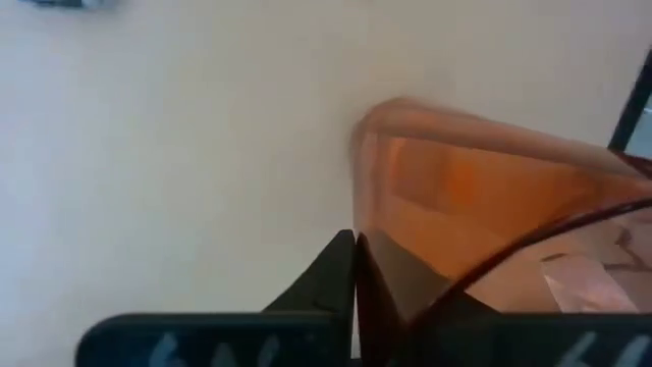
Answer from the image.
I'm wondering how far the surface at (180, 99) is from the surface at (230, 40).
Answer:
Between the surface at (230, 40) and the surface at (180, 99), the distance is 4.5 cm.
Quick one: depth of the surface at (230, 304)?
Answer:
The surface at (230, 304) has a depth from the camera of 25.8 cm.
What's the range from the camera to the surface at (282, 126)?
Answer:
Looking through the camera, the surface at (282, 126) is about 21.0 cm away.
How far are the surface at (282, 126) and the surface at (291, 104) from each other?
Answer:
The surface at (282, 126) and the surface at (291, 104) sit about 1.5 cm from each other.
